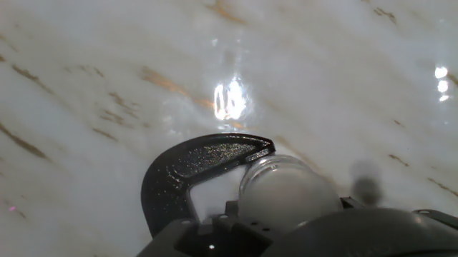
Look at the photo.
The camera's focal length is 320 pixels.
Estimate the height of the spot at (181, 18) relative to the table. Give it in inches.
around 0.0 inches

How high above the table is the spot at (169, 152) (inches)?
around 0.6 inches

